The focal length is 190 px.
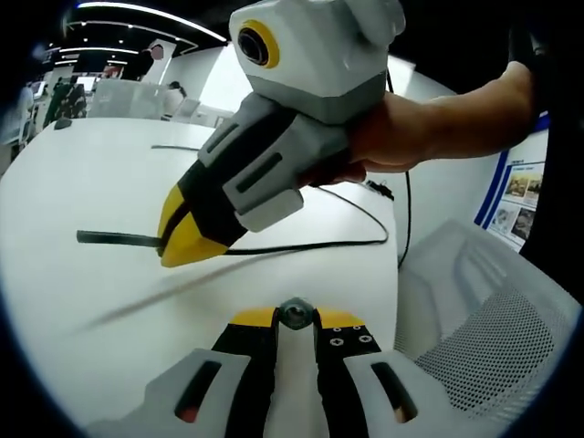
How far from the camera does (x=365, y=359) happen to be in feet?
0.179

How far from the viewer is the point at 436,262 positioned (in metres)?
0.300

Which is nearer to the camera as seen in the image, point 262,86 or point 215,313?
point 262,86

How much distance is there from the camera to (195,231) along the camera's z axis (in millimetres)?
92

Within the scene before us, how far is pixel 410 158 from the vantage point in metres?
0.102

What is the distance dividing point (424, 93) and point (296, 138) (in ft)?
9.289

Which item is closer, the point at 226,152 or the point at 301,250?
the point at 226,152

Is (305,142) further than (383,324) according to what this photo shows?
No

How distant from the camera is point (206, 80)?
3.469 metres

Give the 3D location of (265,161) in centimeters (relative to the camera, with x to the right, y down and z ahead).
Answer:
(-1.5, -2.9, 8.9)

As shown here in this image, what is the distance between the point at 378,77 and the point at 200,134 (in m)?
0.861

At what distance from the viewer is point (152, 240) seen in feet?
0.315

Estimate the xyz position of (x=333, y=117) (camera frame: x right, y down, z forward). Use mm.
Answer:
(17, -47, 76)

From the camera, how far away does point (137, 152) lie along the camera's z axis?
0.950 feet

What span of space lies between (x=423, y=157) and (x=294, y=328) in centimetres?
14.5

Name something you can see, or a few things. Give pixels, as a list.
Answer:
- cable gland (295, 313)

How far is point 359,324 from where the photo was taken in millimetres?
84

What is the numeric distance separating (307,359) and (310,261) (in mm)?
130
